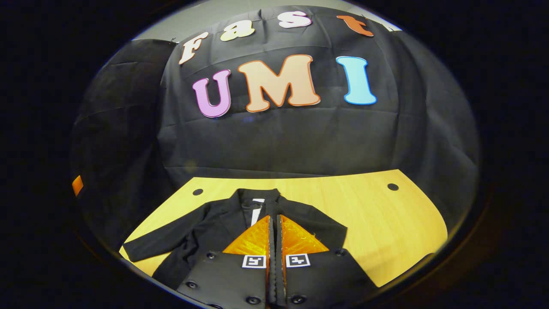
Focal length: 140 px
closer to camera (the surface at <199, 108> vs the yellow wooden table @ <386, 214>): yellow wooden table @ <386, 214>
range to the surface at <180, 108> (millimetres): 725
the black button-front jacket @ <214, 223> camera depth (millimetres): 391
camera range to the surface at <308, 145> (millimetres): 677
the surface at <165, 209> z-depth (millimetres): 450
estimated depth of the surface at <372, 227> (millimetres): 290
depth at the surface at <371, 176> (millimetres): 536
